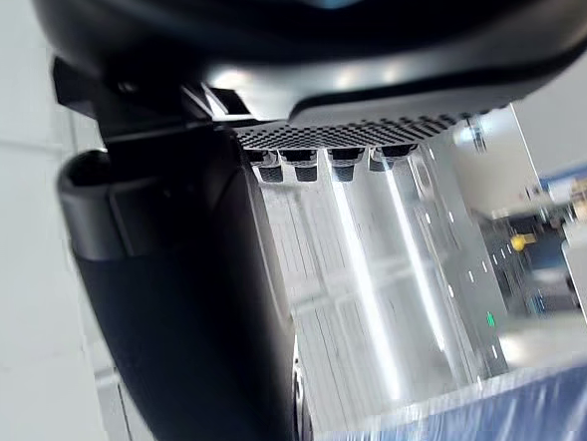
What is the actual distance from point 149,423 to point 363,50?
7.9 cm

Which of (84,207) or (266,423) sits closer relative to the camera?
(84,207)

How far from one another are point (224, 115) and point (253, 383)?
5.5 cm

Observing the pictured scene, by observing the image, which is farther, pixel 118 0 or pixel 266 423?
pixel 266 423

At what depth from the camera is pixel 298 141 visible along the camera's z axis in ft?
0.279

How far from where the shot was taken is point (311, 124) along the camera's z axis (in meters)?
0.067

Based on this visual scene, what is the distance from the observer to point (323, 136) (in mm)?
80

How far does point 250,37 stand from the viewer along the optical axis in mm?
42

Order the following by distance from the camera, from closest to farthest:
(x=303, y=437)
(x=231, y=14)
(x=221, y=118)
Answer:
(x=231, y=14)
(x=221, y=118)
(x=303, y=437)

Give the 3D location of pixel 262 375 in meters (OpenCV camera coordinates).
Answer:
(-0.007, 0.033, 0.064)

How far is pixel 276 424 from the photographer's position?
0.228 feet

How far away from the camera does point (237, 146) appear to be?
6.6 cm

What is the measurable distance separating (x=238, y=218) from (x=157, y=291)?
19mm

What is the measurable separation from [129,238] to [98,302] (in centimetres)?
1.8

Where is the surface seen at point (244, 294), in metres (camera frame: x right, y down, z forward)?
(-0.009, 0.014, 0.058)

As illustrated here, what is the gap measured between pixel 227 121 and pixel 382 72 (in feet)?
0.105

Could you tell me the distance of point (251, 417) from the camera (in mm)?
63

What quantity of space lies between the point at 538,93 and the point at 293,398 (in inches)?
49.77

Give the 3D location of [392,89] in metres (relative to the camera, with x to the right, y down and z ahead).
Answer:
(0.016, -0.022, 0.050)

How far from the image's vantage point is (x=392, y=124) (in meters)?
0.069

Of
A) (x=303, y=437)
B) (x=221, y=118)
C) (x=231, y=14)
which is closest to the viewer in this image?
(x=231, y=14)

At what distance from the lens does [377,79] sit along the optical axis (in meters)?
0.048
